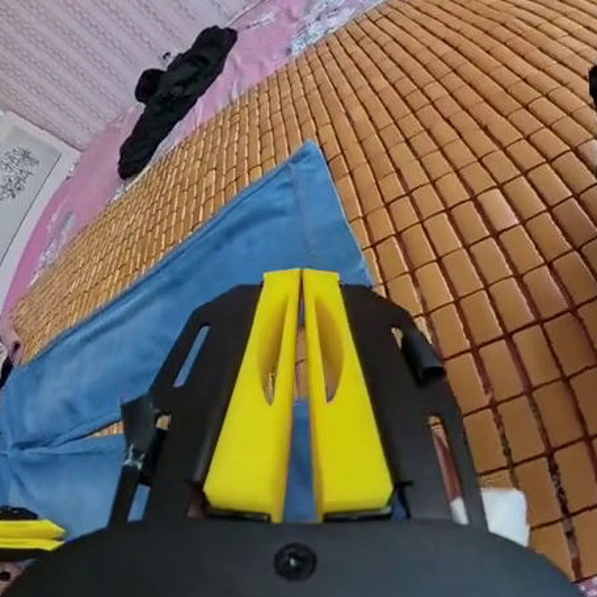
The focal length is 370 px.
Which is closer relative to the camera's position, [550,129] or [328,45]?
[550,129]

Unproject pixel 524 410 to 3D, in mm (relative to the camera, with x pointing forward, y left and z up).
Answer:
(196, -138, -70)

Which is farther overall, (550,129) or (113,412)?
(113,412)

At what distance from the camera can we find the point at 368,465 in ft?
0.212

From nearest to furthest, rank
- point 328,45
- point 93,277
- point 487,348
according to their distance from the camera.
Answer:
point 487,348
point 328,45
point 93,277

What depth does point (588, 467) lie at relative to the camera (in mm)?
158

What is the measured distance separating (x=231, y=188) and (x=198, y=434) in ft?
1.655

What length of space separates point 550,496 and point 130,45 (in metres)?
2.049

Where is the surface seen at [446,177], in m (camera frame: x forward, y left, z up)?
(0.302, -0.133, 0.106)

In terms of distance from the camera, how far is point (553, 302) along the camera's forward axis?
0.210 meters

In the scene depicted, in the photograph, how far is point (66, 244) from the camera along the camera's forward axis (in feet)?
3.504

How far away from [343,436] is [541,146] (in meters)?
0.312

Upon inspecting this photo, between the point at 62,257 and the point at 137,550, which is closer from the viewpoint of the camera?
the point at 137,550

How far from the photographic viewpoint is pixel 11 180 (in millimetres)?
1419

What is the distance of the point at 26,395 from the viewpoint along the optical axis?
67.2 cm

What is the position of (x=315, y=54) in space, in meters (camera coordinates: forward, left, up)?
(0.599, -0.033, 0.458)

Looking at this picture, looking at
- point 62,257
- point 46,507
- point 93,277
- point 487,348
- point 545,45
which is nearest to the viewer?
point 487,348

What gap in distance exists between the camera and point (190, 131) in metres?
0.798

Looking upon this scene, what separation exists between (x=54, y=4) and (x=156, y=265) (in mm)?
1704

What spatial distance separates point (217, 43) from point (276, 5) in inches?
9.43

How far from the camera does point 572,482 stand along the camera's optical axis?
0.527 feet

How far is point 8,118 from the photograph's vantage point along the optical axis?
4.784 feet

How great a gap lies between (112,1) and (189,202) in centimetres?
149.0
